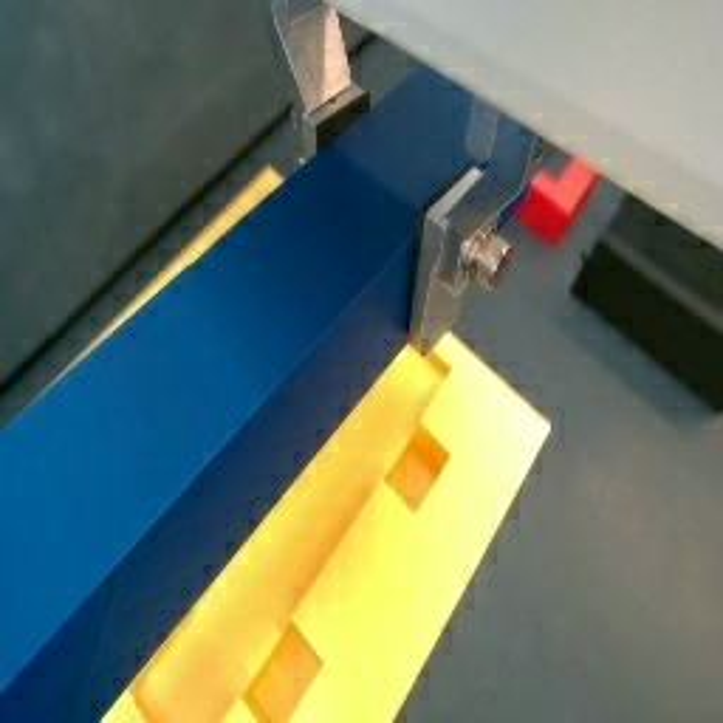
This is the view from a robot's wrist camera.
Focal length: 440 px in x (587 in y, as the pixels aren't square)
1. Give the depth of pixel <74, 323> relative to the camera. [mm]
Around 335 mm
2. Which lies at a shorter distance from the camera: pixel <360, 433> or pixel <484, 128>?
Pixel <484, 128>
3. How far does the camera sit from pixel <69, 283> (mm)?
Around 324 mm
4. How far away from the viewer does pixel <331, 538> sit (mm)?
Around 234 mm
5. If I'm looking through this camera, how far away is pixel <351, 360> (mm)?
Around 121 mm
